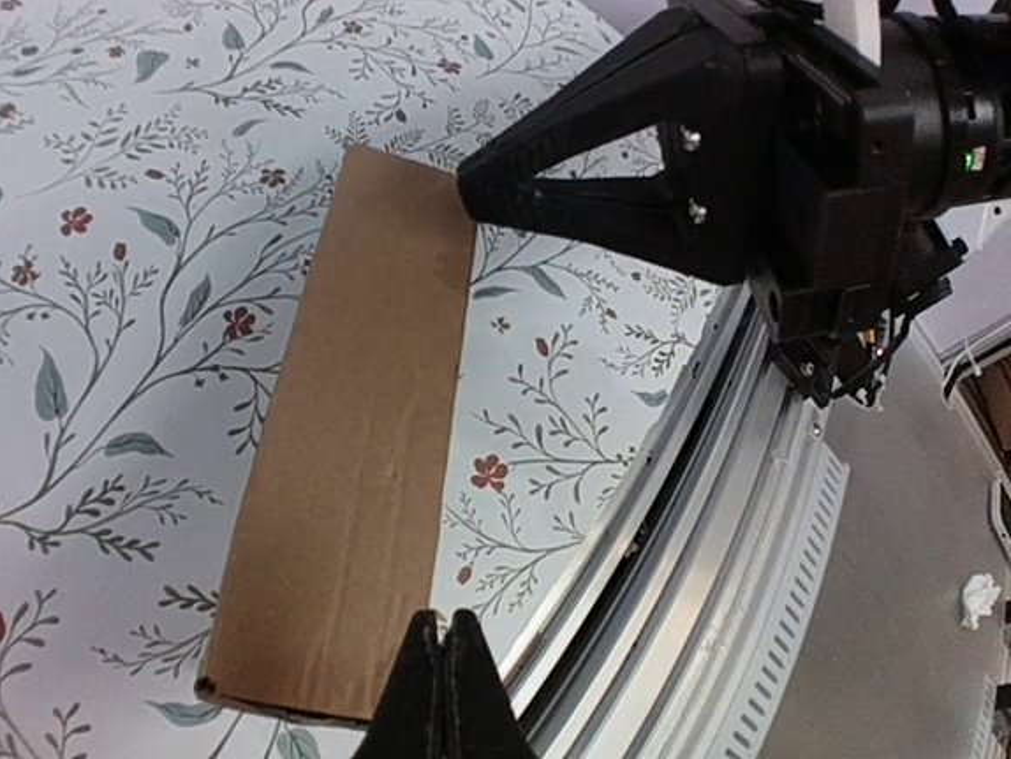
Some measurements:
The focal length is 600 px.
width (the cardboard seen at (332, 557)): 4.9 cm.
